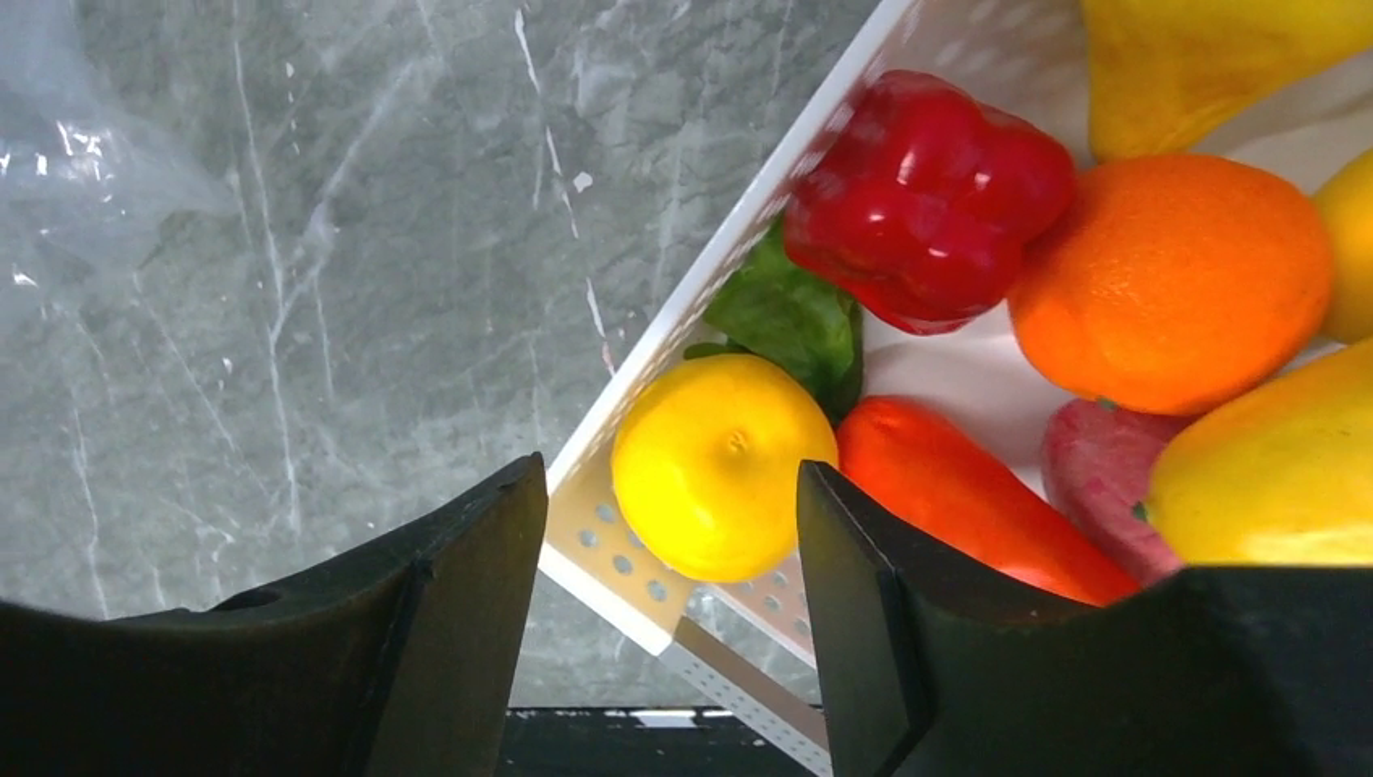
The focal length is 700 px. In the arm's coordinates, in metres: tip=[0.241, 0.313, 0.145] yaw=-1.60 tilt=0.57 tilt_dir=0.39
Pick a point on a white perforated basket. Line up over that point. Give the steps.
White perforated basket: at (1003, 47)
Where the gripper would land: (746, 358)
Gap right in the image ≈ 0.070 m
Gap up in the image ≈ 0.092 m
Image right, in the arm's axes = (cos(yaw), sin(yaw)) = (cos(-1.60), sin(-1.60)) = (-0.029, -1.000)
Image up, in the arm's axes = (-sin(yaw), cos(yaw)) = (1.000, -0.029)
Move = gap right × image right + gap up × image up = 0.070 × (-0.029, -1.000) + 0.092 × (1.000, -0.029) = (0.090, -0.073) m
Target = tip + move = (0.241, 0.313) + (0.090, -0.073) = (0.331, 0.240) m
Length of the move = √(0.090² + (-0.073)²) = 0.116 m
Already lined up (within 0.02 m)? 0.116 ≥ 0.02, so no
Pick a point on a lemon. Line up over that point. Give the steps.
Lemon: at (722, 428)
Where the gripper would land: (746, 358)
Gap right in the image ≈ -0.003 m
Gap up in the image ≈ -0.016 m
Image right, in the arm's axes = (cos(yaw), sin(yaw)) = (cos(-1.60), sin(-1.60)) = (-0.029, -1.000)
Image up, in the arm's axes = (-sin(yaw), cos(yaw)) = (1.000, -0.029)
Move = gap right × image right + gap up × image up = -0.003 × (-0.029, -1.000) + (-0.016) × (1.000, -0.029) = (-0.016, 0.003) m
Target = tip + move = (0.241, 0.313) + (-0.016, 0.003) = (0.225, 0.316) m
Length of the move = √((-0.016)² + 0.003²) = 0.016 m
Already lined up (within 0.02 m)? 0.016 < 0.02, so yes
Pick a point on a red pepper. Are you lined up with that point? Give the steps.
Red pepper: at (936, 186)
Where the gripper would land: (746, 358)
Gap right in the image ≈ 0.050 m
Gap up in the image ≈ 0.055 m
Image right, in the arm's axes = (cos(yaw), sin(yaw)) = (cos(-1.60), sin(-1.60)) = (-0.029, -1.000)
Image up, in the arm's axes = (-sin(yaw), cos(yaw)) = (1.000, -0.029)
Move = gap right × image right + gap up × image up = 0.050 × (-0.029, -1.000) + 0.055 × (1.000, -0.029) = (0.054, -0.052) m
Target = tip + move = (0.241, 0.313) + (0.054, -0.052) = (0.295, 0.261) m
Length of the move = √(0.054² + (-0.052)²) = 0.075 m
Lined up (within 0.02 m)? 0.075 ≥ 0.02, so no
